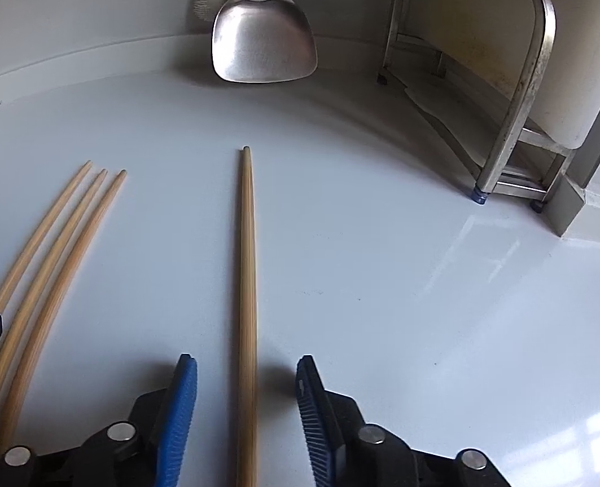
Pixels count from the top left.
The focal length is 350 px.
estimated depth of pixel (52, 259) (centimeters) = 14
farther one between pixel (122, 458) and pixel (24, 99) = pixel (24, 99)
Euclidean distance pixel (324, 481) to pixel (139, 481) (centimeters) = 4
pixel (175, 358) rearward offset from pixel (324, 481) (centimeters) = 5
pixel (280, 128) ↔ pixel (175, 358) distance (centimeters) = 19
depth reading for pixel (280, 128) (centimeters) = 25
